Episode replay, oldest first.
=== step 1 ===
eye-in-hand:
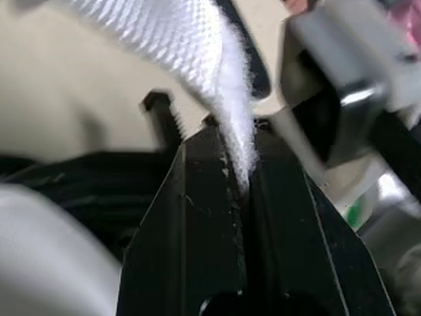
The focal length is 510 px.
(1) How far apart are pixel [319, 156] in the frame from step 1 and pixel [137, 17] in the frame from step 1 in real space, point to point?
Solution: The Euclidean distance from pixel [319, 156] in the frame from step 1 to pixel [137, 17] in the frame from step 1 measures 11.4 centimeters.
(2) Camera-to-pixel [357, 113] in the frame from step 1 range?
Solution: The camera is separated from pixel [357, 113] in the frame from step 1 by 14.9 centimeters.
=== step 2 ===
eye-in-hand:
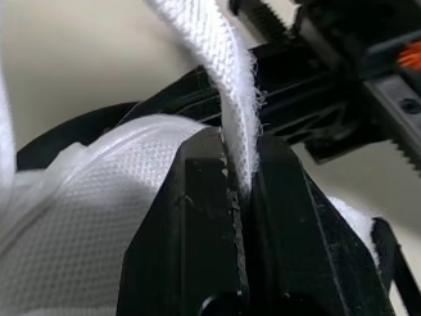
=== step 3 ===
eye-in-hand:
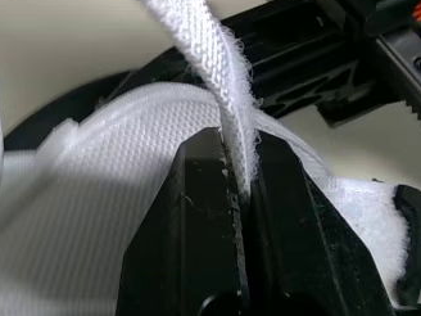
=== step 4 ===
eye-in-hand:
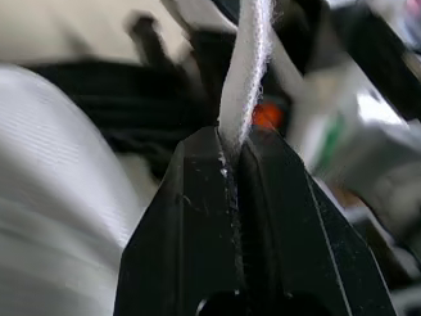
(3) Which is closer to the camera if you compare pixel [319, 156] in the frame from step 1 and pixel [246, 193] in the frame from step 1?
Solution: Looking at pixel [319, 156] in the frame from step 1 and pixel [246, 193] in the frame from step 1, what sits nearer the lens is pixel [246, 193] in the frame from step 1.
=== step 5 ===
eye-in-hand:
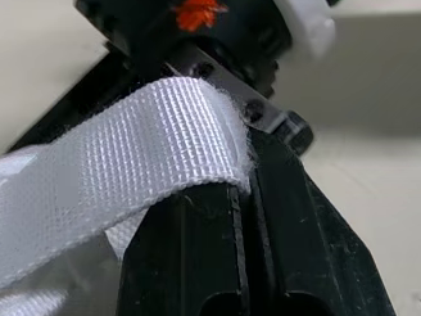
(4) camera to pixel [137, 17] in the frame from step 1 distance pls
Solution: The estimated depth of pixel [137, 17] in the frame from step 1 from the camera is 6.9 centimeters.
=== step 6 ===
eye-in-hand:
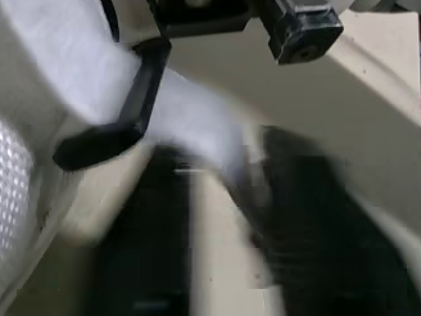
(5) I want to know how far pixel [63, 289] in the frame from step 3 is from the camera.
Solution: The distance from the camera to pixel [63, 289] in the frame from step 3 comes out to 8.8 centimeters.
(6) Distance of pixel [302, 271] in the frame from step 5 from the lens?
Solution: The picture puts pixel [302, 271] in the frame from step 5 at a depth of 6.2 centimeters.
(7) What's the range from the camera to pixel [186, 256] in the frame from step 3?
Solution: As far as I can tell, pixel [186, 256] in the frame from step 3 is 6.3 centimeters from the camera.
